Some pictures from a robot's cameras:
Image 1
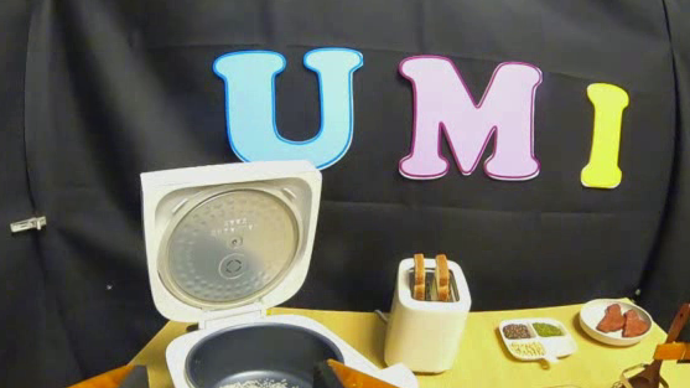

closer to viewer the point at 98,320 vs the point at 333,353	the point at 333,353
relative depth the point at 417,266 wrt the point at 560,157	-8.7 inches
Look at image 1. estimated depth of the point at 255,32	31.4 inches
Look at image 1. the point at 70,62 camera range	29.6 inches
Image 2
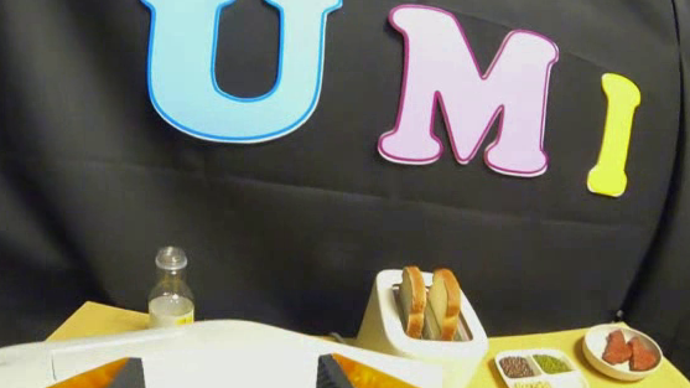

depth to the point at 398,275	20.5 inches
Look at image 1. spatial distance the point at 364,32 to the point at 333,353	28.2 inches
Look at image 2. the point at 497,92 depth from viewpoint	25.7 inches
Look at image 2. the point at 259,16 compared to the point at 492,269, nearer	the point at 259,16
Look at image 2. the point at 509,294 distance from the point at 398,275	14.9 inches
